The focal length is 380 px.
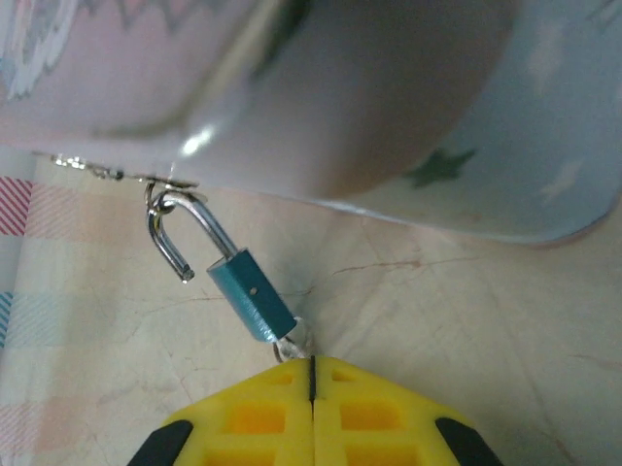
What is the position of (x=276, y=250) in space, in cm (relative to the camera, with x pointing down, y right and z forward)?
(0.6, -1.0, 13.0)

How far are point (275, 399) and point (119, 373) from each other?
18.4cm

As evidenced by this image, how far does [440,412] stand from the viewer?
65 mm

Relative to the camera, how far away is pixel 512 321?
0.075 meters

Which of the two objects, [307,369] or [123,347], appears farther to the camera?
[123,347]

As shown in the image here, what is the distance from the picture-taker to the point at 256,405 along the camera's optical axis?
71mm

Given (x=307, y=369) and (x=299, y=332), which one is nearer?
(x=307, y=369)

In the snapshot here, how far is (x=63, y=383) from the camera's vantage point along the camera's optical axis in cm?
29.3

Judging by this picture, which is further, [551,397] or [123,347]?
[123,347]

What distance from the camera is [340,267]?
109 millimetres

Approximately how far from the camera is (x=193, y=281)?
16.9cm

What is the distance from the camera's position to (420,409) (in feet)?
0.217

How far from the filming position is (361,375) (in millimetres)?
79

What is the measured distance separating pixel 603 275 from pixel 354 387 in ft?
0.160

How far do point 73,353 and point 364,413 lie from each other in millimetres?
291

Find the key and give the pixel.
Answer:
(292, 342)

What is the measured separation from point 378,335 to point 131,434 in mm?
164

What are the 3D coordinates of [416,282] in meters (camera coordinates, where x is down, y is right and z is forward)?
(0.012, 0.026, 0.091)
